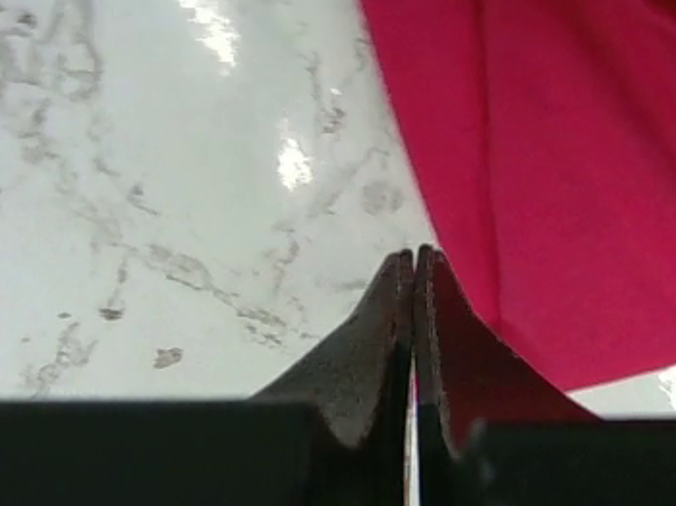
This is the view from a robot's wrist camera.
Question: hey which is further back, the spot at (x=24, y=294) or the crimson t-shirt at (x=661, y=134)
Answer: The spot at (x=24, y=294)

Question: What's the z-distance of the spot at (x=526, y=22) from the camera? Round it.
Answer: Around 0.18 meters

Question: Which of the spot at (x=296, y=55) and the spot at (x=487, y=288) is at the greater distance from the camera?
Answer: The spot at (x=487, y=288)

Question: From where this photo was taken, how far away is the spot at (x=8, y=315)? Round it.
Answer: Around 0.25 meters

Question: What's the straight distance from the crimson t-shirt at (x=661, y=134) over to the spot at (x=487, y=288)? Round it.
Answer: Around 0.07 meters

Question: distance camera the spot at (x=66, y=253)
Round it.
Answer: Around 0.24 meters

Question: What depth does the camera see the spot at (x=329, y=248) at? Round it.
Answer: Around 0.24 meters

